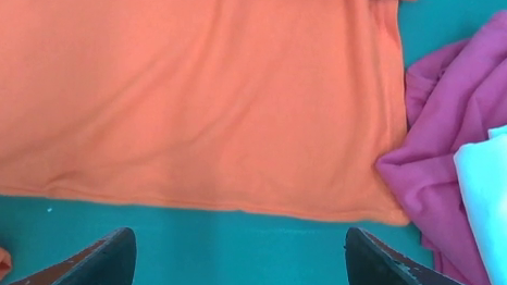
Question: Which direction, left or right, aligns the end effector with the magenta t-shirt at (483, 82)?
Answer: Right

Question: Relative to the gripper, is the orange cloth at (164, 60) on the left? (Y/N)
Answer: Y

Question: How far must you still advance to be level with the magenta t-shirt at (483, 82)?
Answer: About 16.8 centimeters

Question: How far should I advance the hand so its fingertips are level with the orange cloth at (164, 60)?
Answer: About 19.4 centimeters

